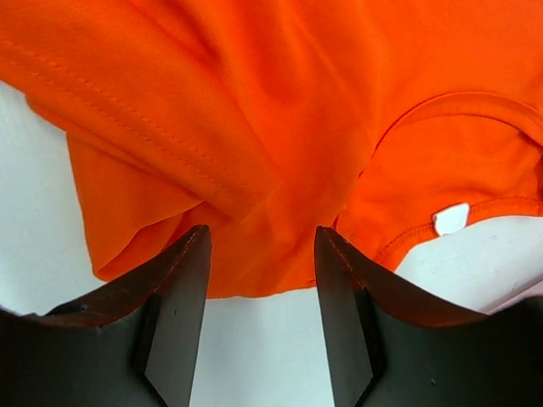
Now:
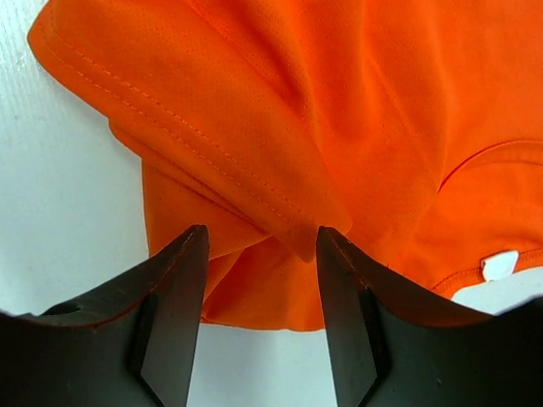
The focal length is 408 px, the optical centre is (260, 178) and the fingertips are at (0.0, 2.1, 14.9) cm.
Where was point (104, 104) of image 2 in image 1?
[11, 76]
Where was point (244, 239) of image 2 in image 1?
[178, 204]
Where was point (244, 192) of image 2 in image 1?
[168, 156]
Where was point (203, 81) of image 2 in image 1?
[111, 46]
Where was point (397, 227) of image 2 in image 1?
[337, 186]
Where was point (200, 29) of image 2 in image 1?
out of view
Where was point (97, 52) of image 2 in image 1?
out of view
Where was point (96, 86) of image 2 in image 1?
[0, 57]
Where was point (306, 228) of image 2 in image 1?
[241, 193]
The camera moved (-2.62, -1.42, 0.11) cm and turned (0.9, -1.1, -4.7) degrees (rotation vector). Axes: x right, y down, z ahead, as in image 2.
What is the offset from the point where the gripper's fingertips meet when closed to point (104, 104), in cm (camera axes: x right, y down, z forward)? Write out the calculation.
Match in image 1: (11, 76)
Lens distortion: small
Corrected for the turn = (11, 76) rotated by (-0.9, 1.1, 4.7) degrees = (31, 64)
Shift in x = 31 - 104 = -73 px
Pixels from centre = 31 - 260 = -229 px
Depth = (focal length * move right - pixels from centre * move ahead) / shift = (408 * (-2.62) - (-229) * 0.11) / (-73) = (-1068.96 - (-25.19)) / (-73) = -1043.77 / (-73) = 14.3 cm
Right of the camera = (x - centre x) * depth / focal length = (104 - 260) * 14.3 / 408 = -5.5 cm
Down from the camera = (y - centre y) * depth / focal length = (104 - 178) * 14.3 / 408 = -2.6 cm
From the fingertips = (right, down, depth) - fingertips = (-5.5, -2.6, 14.3) - (0.0, 2.1, 14.9) = (-5.5, -4.7, -0.6) cm
Between the fingers? no
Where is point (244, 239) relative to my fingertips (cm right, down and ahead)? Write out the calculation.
Match in image 1: (178, 204)
Lens distortion: small
Corrected for the turn = (178, 204) rotated by (-0.9, 1.1, 4.7) degrees = (184, 204)
Shift in x = 184 - 244 = -60 px
Pixels from centre = 184 - 260 = -76 px
Depth = (focal length * move right - pixels from centre * move ahead) / shift = (408 * (-2.62) - (-76) * 0.11) / (-60) = (-1068.96 - (-8.36)) / (-60) = -1060.6 / (-60) = 17.7 cm
Right of the camera = (x - centre x) * depth / focal length = (244 - 260) * 17.7 / 408 = -0.7 cm
Down from the camera = (y - centre y) * depth / focal length = (239 - 178) * 17.7 / 408 = 2.6 cm
From the fingertips = (right, down, depth) - fingertips = (-0.7, 2.6, 17.7) - (0.0, 2.1, 14.9) = (-0.7, 0.5, 2.8) cm
Between the fingers? no
